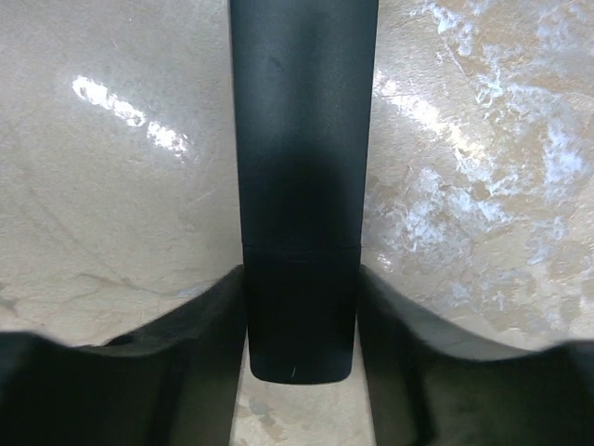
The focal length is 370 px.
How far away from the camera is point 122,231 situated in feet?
0.47

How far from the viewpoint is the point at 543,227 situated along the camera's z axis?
5.73 inches

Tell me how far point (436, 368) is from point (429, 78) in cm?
10.3

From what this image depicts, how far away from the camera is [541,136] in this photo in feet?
0.44

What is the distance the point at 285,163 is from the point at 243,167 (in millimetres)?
13

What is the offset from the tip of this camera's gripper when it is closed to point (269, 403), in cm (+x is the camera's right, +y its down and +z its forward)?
(-1.5, 6.7, 2.7)

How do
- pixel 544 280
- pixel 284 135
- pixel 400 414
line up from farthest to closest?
pixel 544 280
pixel 284 135
pixel 400 414

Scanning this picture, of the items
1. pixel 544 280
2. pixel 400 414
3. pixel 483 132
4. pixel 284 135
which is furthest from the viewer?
pixel 544 280

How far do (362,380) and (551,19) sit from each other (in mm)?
160

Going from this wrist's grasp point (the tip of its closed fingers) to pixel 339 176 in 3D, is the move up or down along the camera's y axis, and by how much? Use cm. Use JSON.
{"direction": "up", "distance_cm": 3.4}

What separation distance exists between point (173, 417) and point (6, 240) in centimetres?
12.7

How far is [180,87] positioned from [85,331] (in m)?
0.11

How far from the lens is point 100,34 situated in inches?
4.70

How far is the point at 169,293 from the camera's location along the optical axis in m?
0.15

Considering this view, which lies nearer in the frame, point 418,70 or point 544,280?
point 418,70

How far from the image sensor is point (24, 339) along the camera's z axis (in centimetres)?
3.7

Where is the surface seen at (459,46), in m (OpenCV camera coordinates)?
(0.053, -0.061, 0.122)

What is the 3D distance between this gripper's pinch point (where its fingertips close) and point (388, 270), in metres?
0.04

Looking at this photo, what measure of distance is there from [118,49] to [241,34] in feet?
0.17

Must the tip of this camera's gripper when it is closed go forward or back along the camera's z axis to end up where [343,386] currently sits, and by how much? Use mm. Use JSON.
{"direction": "forward", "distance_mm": 24}

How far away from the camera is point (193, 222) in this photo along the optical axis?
0.14 meters

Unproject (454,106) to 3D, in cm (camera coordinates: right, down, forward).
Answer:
(5.3, -4.3, 12.9)

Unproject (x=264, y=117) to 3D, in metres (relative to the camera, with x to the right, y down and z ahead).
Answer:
(-0.011, -0.031, 0.103)

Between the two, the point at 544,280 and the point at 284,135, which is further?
the point at 544,280

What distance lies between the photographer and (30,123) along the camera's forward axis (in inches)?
5.07

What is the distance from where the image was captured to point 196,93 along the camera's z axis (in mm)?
126

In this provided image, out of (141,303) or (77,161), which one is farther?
(141,303)
